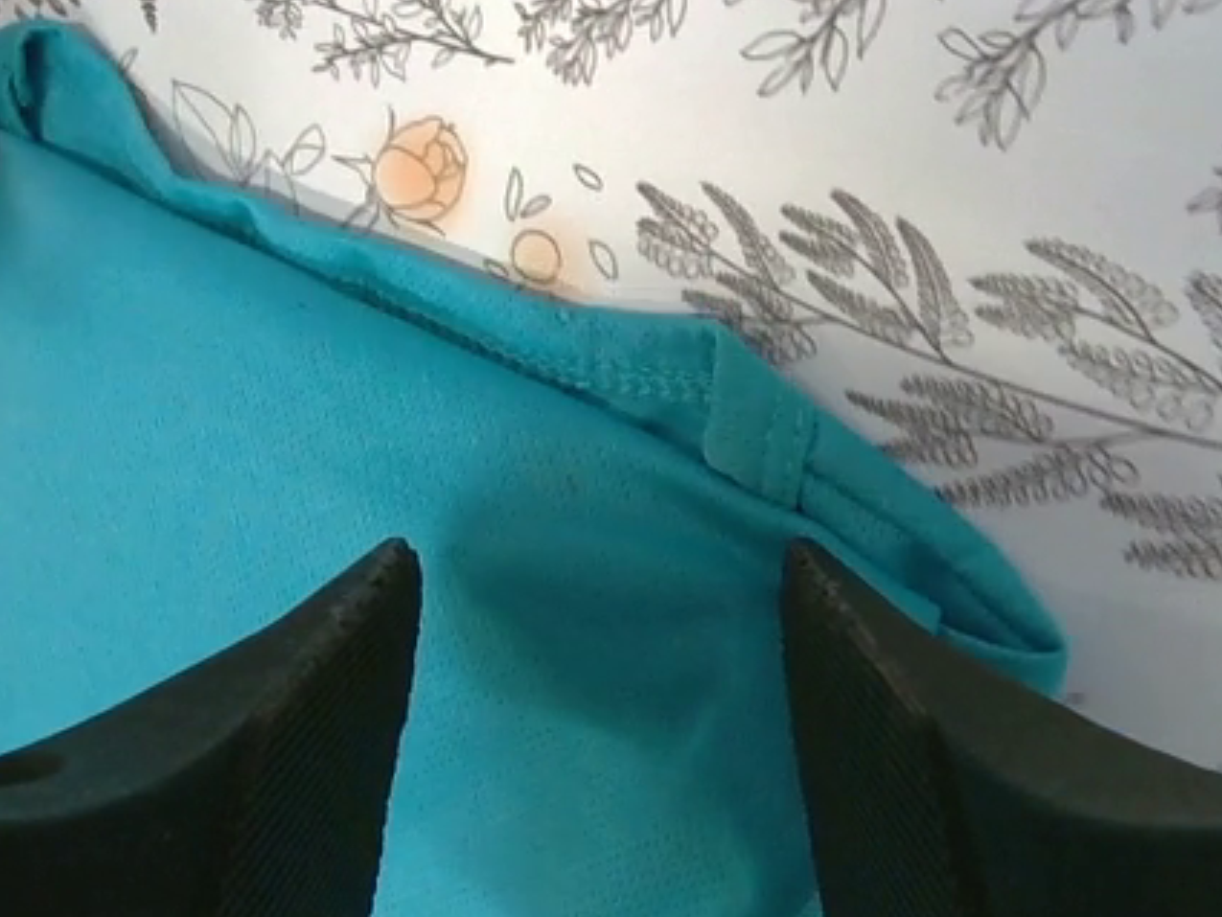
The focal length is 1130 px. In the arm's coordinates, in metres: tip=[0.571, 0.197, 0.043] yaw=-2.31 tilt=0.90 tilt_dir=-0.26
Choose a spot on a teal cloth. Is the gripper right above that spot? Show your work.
Teal cloth: pixel (110, 403)
Going straight down, the gripper lands at: (622, 553)
Error right in the image ≈ -0.100 m
Error up in the image ≈ 0.017 m
Image right, in the arm's axes = (cos(yaw), sin(yaw)) = (cos(-2.31), sin(-2.31)) = (-0.674, -0.739)
Image up, in the arm's axes = (-sin(yaw), cos(yaw)) = (0.739, -0.674)
Move = error right × image right + error up × image up = -0.100 × (-0.674, -0.739) + 0.017 × (0.739, -0.674) = (0.080, 0.062) m
Target = tip + move = (0.571, 0.197) + (0.080, 0.062) = (0.651, 0.259) m
Distance to move = √(0.080² + 0.062²) = 0.101 m
Lined up (within 0.02 m)? 0.101 ≥ 0.02, so no
